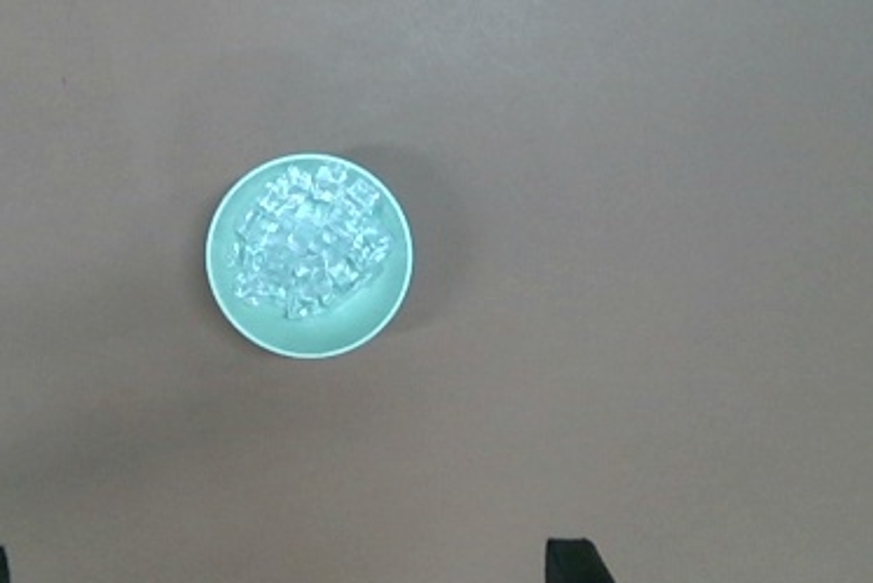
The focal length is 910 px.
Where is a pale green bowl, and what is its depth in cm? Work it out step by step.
Location: (321, 335)
Edge pixels: (207, 256), (410, 256)
Size in pixels = 410 − 207 = 203 px
Physical size ≈ 13.5 cm
Distance from the camera = focal length × physical size / size in pixels = 910 × 13.5 / 203 = 60.5 cm
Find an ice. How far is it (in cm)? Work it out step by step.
Location: (312, 247)
Edge pixels: (269, 307), (359, 173)
Size in pixels = √((359 − 269)² + (307 − 173)²) = 161 px
Physical size ≈ 11.2 cm
Distance from the camera = focal length × physical size / size in pixels = 910 × 11.2 / 161 = 63.3 cm
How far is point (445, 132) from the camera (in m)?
0.633
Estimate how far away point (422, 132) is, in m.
0.634
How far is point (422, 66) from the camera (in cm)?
62.8
